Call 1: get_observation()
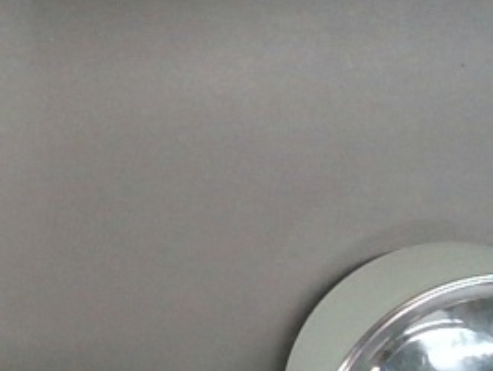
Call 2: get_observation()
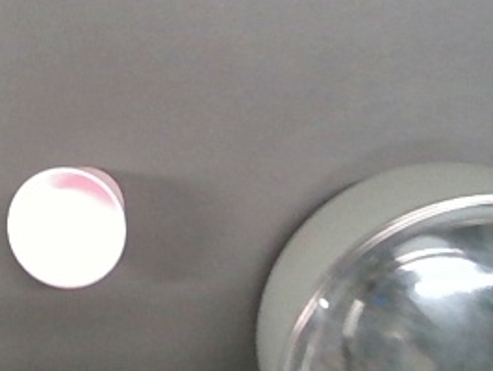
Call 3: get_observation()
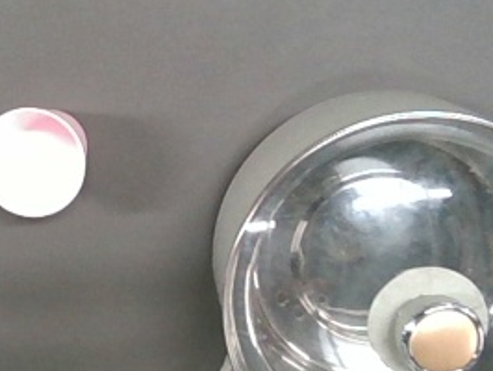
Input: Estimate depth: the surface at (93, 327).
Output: 0.597 metres.
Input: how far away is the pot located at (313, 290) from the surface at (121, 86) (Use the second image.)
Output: 0.209 metres.
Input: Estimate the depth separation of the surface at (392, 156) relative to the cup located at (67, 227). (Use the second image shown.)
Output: 0.089 metres.
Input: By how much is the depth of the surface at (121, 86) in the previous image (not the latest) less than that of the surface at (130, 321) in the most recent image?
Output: 0.082 metres.
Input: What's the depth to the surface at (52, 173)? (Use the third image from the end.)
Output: 0.562 metres.
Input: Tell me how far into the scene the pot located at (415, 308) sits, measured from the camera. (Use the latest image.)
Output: 0.422 metres.
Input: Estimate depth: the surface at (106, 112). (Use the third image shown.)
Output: 0.565 metres.
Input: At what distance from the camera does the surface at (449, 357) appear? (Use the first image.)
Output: 0.560 metres.
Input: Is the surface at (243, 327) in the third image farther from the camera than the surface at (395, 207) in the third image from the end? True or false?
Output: False.
